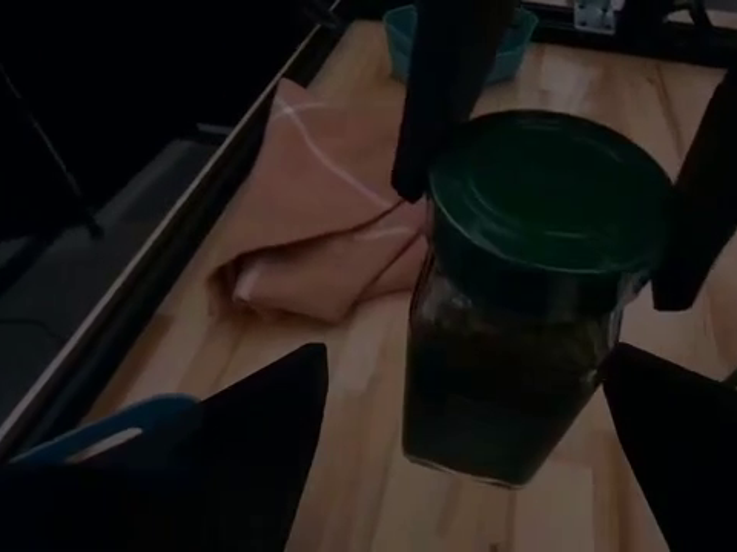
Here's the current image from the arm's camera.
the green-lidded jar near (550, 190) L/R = Right
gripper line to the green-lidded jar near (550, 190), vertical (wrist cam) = Up 4.1 cm
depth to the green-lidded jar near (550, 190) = 8.5 cm
